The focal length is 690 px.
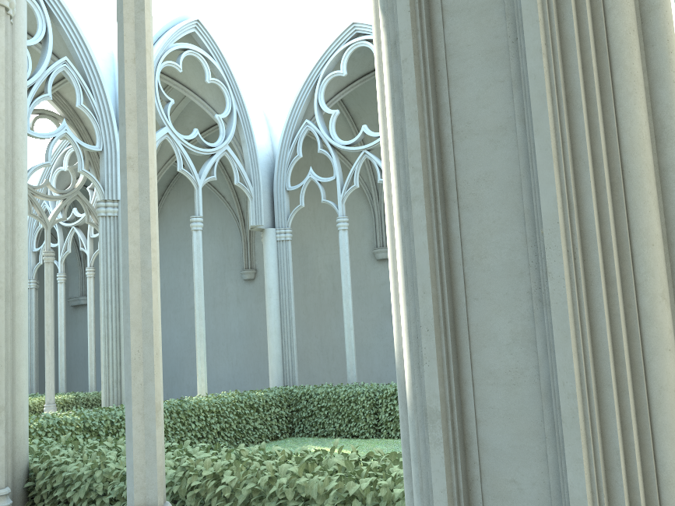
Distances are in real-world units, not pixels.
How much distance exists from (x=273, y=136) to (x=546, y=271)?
13.5 meters

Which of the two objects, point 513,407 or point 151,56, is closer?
point 513,407

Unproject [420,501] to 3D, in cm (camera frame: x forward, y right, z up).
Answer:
(216, 26, -79)

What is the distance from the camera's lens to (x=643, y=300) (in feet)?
6.34

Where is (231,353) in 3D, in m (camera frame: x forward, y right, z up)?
(20.31, -3.12, -2.97)

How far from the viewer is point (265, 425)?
1151cm

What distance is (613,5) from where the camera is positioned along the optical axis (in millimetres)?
2058

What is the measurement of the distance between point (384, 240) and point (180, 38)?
6926 millimetres

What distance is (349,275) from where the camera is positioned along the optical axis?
42.7 feet

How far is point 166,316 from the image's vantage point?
22106 mm

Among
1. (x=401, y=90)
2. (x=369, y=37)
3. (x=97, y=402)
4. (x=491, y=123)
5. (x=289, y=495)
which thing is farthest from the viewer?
(x=97, y=402)

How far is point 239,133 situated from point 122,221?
34.4 feet

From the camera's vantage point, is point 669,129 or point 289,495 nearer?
point 669,129

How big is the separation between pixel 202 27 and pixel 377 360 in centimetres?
890

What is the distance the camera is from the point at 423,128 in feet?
7.23

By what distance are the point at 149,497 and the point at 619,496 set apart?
87.8 inches

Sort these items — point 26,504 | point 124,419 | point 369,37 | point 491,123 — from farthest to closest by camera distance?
point 369,37 → point 124,419 → point 26,504 → point 491,123

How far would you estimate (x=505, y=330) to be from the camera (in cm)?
205

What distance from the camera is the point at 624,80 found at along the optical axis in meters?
2.02

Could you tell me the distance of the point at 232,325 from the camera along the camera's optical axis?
20.4 m

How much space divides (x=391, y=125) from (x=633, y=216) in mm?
898

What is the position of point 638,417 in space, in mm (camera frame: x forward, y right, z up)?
(1895, 835, -456)

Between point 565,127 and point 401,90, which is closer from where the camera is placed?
point 565,127
